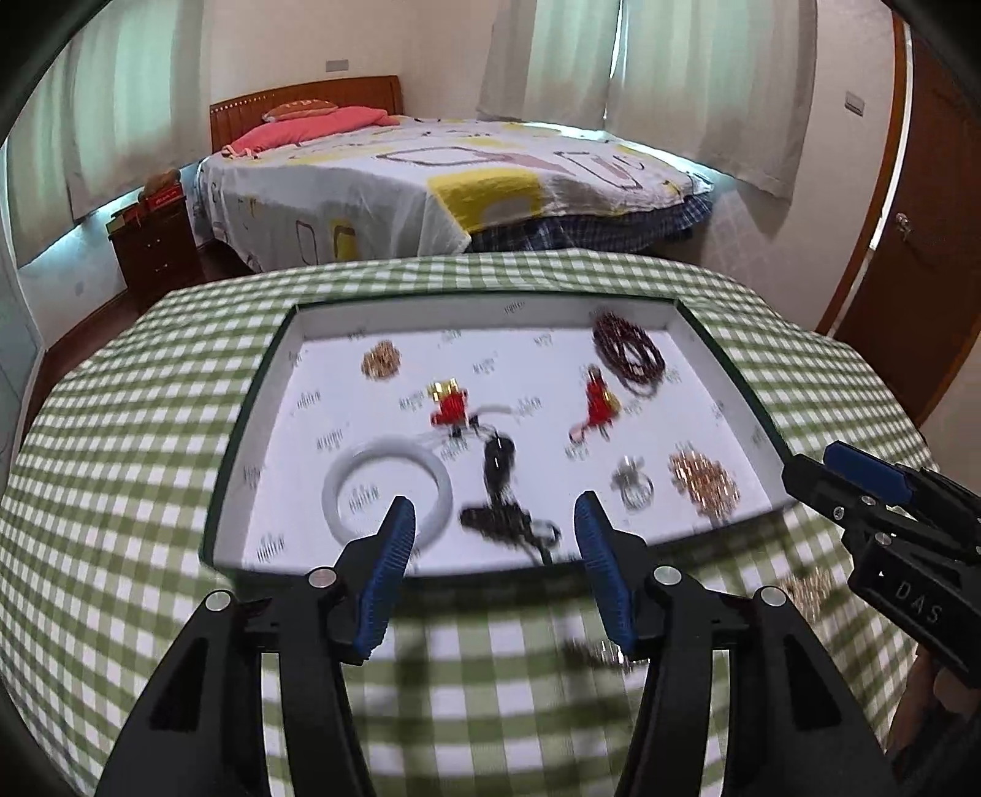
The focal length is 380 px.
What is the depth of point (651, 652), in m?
0.06
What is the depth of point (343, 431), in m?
0.22
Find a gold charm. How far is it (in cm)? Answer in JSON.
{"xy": [383, 361], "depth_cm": 25.6}
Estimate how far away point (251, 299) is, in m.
0.32
